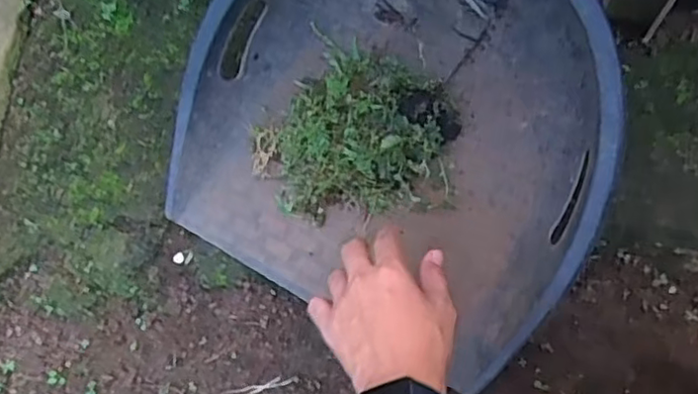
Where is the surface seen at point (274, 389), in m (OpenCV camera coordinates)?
(-0.074, 0.192, 0.641)

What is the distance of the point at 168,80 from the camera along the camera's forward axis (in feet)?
2.387

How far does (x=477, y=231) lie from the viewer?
0.639m

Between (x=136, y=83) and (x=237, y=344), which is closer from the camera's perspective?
(x=237, y=344)

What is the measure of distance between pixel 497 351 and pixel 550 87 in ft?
0.816

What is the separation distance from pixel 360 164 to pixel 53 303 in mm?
347

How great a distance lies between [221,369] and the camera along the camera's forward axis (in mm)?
653

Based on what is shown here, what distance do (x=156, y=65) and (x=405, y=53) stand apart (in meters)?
0.285

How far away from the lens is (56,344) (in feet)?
2.200

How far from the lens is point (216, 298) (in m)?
0.678

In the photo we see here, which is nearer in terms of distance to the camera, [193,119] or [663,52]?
[193,119]

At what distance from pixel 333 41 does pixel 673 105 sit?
37.4cm

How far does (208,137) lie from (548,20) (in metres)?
0.349

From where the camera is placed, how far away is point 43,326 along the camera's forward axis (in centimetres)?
67.6

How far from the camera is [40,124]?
712 millimetres

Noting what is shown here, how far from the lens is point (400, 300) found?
48.0 centimetres

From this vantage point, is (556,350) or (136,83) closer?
(556,350)

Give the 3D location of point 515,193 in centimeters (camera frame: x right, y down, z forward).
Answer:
(16.3, -0.3, 62.9)

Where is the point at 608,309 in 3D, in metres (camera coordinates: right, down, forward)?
(0.270, 0.117, 0.669)

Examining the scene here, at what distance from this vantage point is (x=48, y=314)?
0.666 meters

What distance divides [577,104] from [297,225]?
296 millimetres
